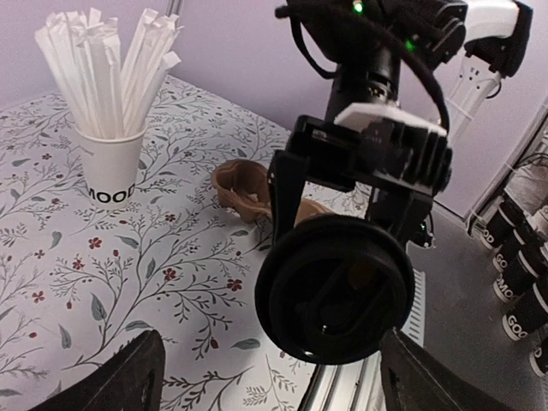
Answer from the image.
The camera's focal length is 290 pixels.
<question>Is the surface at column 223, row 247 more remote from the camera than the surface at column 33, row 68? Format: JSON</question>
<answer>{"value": false}</answer>
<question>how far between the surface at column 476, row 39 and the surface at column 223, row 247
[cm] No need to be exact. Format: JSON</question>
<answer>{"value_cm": 48}</answer>
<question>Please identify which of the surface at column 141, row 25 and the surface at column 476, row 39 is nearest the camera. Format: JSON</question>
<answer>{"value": "surface at column 141, row 25"}</answer>
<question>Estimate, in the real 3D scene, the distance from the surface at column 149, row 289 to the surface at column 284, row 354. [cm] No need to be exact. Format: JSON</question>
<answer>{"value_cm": 15}</answer>
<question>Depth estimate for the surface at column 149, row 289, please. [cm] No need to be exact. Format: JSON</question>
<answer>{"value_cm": 27}</answer>
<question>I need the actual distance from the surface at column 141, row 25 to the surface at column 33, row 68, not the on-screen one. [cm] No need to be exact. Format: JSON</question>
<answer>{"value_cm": 42}</answer>
